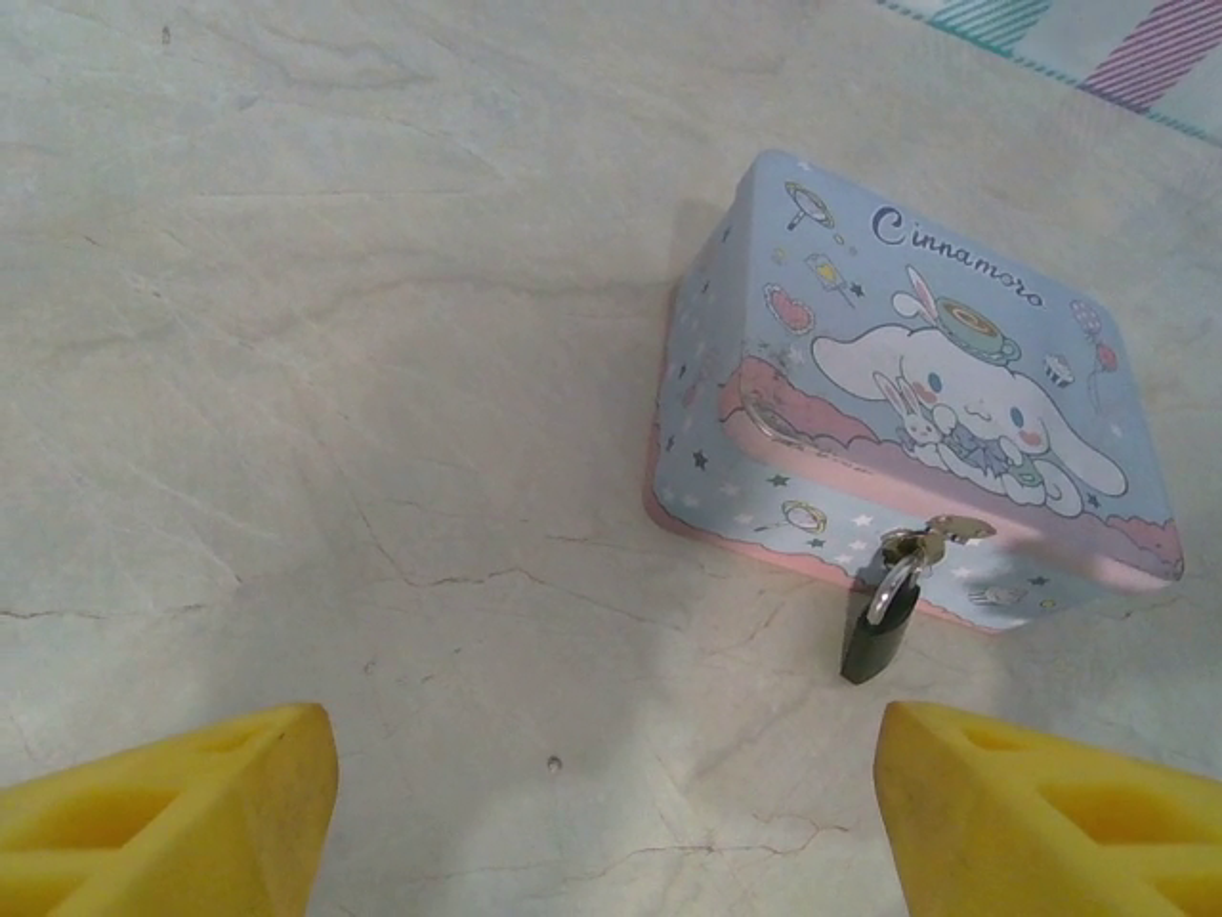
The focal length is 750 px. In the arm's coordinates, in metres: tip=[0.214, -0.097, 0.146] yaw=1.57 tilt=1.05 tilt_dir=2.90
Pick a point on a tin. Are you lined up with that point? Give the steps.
Tin: at (898, 383)
Where the gripper would land if lowered vertically: (414, 834)
Offset right in the image ≈ 0.124 m
Offset up in the image ≈ 0.127 m
Image right, in the arm's axes = (cos(yaw), sin(yaw)) = (cos(1.57), sin(1.57)) = (0.001, 1.000)
Image up, in the arm's axes = (-sin(yaw), cos(yaw)) = (-1.000, 0.001)
Move = offset right · image right + offset up · image up = 0.124 · (0.001, 1.000) + 0.127 · (-1.000, 0.001) = (-0.127, 0.124) m
New position = tip + move = (0.214, -0.097) + (-0.127, 0.124) = (0.087, 0.027) m
Distance to move = √((-0.127)² + 0.124²) = 0.177 m
Lined up (within 0.02 m)? 0.177 ≥ 0.02, so no
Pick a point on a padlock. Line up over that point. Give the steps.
Padlock: at (879, 621)
Where the gripper would land if lowered vertically: (414, 834)
Offset right in the image ≈ 0.139 m
Offset up in the image ≈ 0.064 m
Image right, in the arm's axes = (cos(yaw), sin(yaw)) = (cos(1.57), sin(1.57)) = (0.001, 1.000)
Image up, in the arm's axes = (-sin(yaw), cos(yaw)) = (-1.000, 0.001)
Move = offset right · image right + offset up · image up = 0.139 · (0.001, 1.000) + 0.064 · (-1.000, 0.001) = (-0.064, 0.139) m
New position = tip + move = (0.214, -0.097) + (-0.064, 0.139) = (0.150, 0.042) m
Distance to move = √((-0.064)² + 0.139²) = 0.153 m
Lined up to begin with (within 0.02 m)? 0.153 ≥ 0.02, so no
